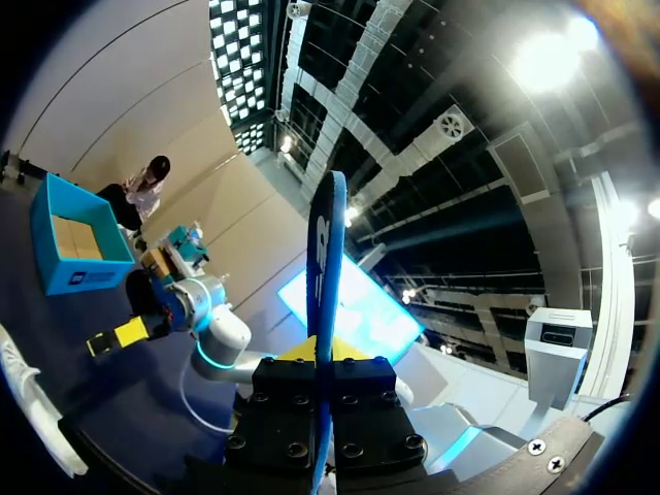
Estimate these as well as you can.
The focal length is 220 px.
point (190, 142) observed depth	1.86 m.
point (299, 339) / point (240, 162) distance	2.23 m.
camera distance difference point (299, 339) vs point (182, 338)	1.29 m.
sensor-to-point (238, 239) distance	2.21 m.
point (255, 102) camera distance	5.72 m.
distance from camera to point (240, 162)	2.47 m.
